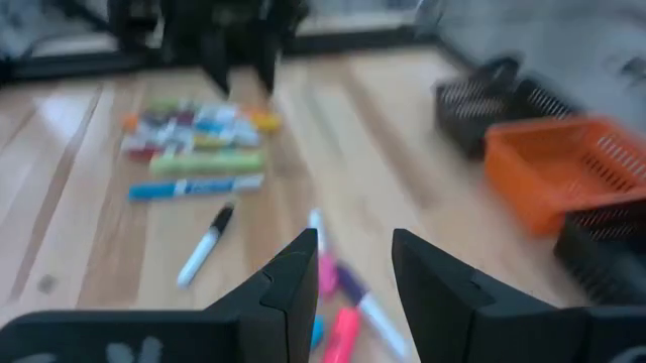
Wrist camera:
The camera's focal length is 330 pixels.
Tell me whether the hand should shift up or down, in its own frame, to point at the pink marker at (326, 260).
down
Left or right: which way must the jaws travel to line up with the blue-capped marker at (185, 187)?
left
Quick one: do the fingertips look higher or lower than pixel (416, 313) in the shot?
higher
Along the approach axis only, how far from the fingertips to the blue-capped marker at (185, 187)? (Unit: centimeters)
22.1 centimeters
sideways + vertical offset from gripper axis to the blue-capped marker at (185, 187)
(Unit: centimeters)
left by 15.6 centimeters / down by 6.8 centimeters
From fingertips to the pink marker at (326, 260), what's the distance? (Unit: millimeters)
180 millimeters
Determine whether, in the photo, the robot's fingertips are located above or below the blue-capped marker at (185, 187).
below
